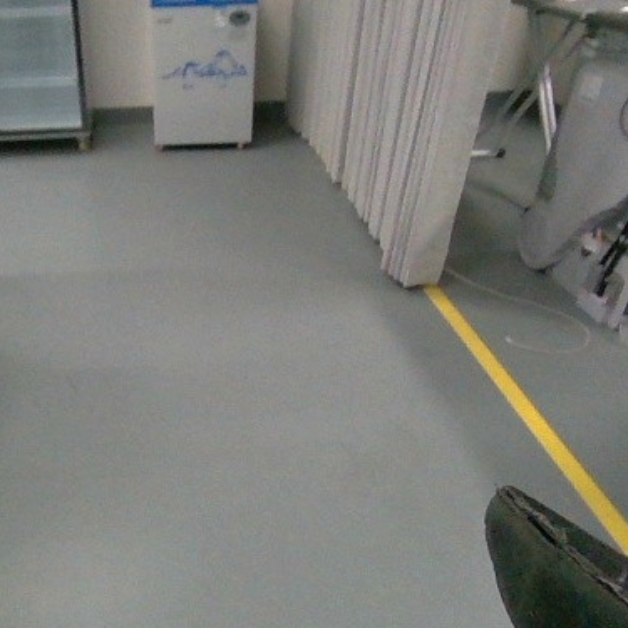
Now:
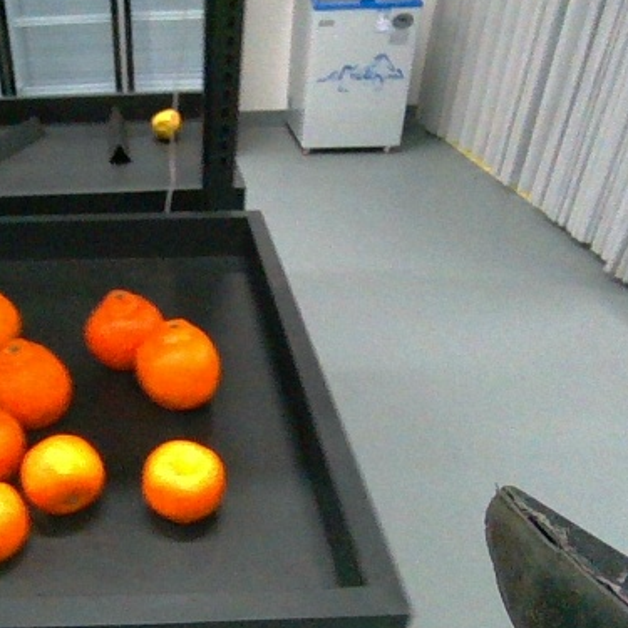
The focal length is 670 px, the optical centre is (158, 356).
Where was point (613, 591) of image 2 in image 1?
on the gripper
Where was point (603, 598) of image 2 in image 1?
on the gripper
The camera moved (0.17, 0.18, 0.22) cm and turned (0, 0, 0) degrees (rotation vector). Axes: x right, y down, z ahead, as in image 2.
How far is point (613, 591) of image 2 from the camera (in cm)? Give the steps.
Match in image 1: it moves with the camera, so can't triangulate
Depth by eye: about 7.5 cm
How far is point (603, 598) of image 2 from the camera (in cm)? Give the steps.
Match in image 1: it moves with the camera, so can't triangulate
Depth by eye: about 7.6 cm
